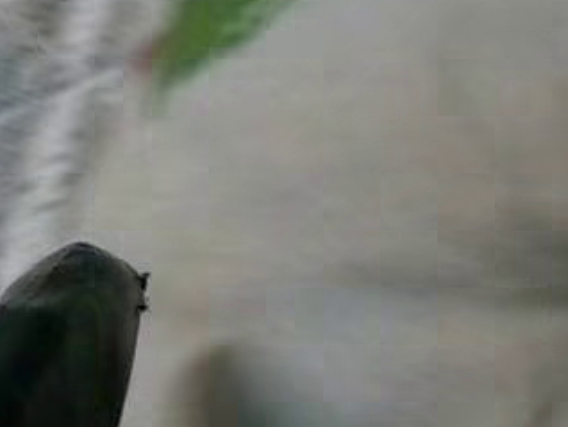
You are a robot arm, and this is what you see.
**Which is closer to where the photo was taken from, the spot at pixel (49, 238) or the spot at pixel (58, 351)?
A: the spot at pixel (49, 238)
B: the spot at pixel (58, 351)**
B

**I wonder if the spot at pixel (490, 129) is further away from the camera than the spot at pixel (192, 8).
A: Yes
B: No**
B

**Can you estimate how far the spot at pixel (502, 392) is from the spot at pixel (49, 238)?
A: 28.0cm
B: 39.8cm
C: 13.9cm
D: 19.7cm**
D

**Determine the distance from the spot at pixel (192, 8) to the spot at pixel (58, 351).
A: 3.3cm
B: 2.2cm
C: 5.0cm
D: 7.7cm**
D

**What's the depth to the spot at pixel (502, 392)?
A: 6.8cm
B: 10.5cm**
B

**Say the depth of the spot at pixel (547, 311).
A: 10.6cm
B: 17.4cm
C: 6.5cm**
A

